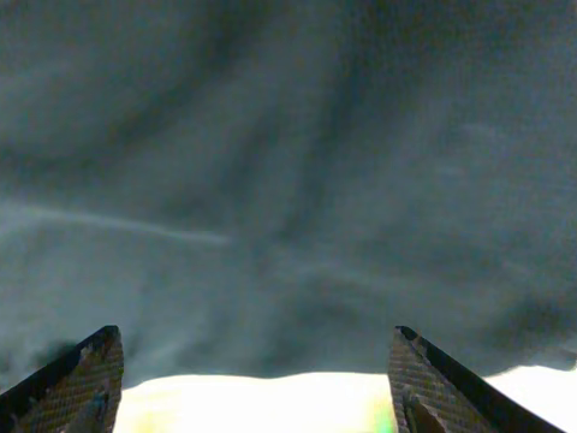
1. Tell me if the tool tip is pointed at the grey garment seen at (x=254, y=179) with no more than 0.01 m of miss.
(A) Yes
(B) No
B
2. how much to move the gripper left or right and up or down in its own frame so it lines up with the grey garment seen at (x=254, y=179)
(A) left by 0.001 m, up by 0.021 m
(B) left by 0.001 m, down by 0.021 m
A
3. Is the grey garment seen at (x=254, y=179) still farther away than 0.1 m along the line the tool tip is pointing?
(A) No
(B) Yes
A
